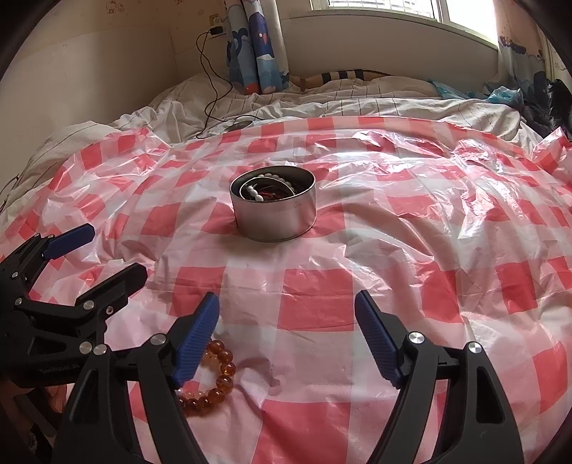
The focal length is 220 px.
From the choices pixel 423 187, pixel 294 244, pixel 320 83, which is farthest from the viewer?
pixel 320 83

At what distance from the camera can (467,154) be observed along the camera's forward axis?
1.068 ft

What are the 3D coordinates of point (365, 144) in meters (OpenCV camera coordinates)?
(0.147, -0.179, 0.367)

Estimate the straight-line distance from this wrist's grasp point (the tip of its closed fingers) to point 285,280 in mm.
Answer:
55

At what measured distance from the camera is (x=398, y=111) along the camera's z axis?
19.04 inches

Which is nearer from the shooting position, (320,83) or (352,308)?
(352,308)

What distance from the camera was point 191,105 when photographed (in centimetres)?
64.1

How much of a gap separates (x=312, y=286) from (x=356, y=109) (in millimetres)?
585

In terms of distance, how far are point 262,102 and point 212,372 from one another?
2.717 ft

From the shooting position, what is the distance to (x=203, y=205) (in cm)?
28.4

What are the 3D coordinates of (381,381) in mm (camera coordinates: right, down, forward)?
(60, 90, 109)

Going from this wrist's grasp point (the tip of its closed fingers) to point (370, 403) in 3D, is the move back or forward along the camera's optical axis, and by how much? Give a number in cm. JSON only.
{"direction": "back", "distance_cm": 3.1}

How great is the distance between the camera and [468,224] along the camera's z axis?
0.595 feet

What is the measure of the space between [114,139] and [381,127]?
2.014 ft

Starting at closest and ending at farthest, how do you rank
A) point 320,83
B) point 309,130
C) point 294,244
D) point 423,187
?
point 294,244 < point 423,187 < point 309,130 < point 320,83

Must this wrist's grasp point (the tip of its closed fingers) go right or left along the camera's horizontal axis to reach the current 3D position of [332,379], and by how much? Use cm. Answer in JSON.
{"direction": "right", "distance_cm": 2.9}

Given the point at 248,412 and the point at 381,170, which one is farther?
the point at 381,170

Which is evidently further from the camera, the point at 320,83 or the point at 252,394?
the point at 320,83

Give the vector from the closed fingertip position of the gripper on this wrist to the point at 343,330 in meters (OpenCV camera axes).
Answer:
(0.040, 0.030, 0.017)

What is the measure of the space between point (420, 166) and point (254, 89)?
723 millimetres

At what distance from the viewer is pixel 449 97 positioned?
53.4 centimetres

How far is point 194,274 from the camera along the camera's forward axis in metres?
0.204

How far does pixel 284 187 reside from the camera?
0.898 ft

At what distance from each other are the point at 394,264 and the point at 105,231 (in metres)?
0.433

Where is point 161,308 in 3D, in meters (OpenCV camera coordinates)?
(-0.127, 0.070, 0.188)

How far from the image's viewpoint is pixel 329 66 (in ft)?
2.471
